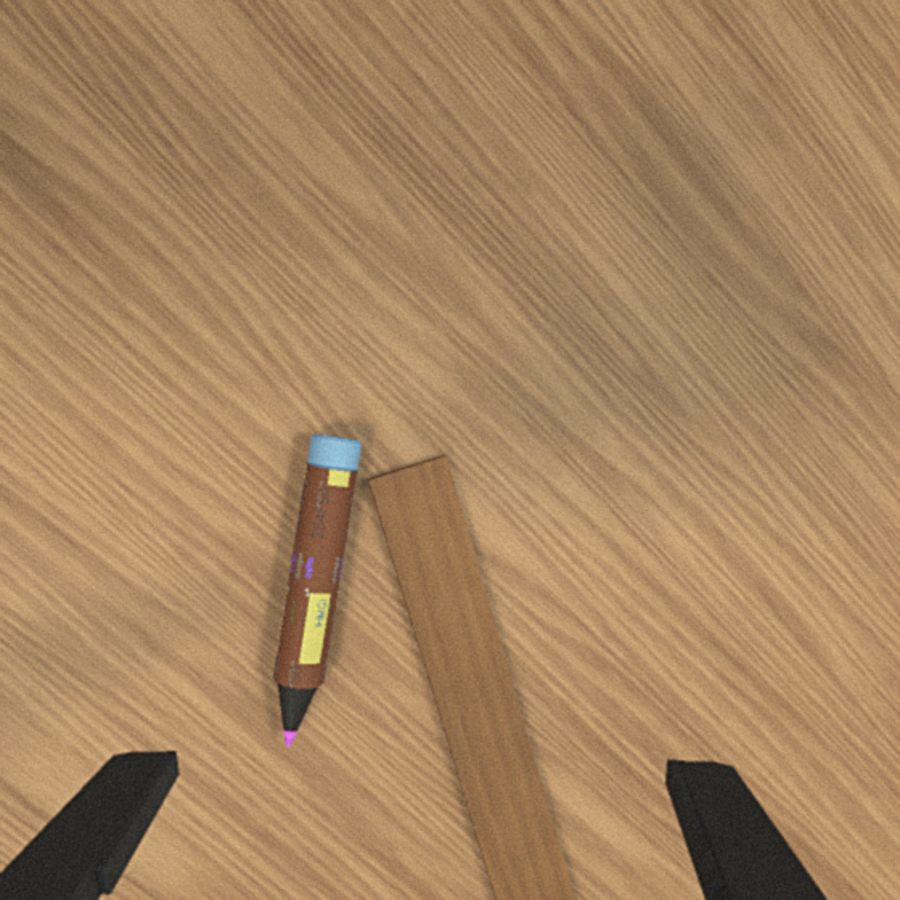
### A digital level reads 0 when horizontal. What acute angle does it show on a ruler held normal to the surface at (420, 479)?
90 degrees

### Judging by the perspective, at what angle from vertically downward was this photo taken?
13 degrees

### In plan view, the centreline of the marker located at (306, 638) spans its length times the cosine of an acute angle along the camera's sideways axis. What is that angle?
81 degrees

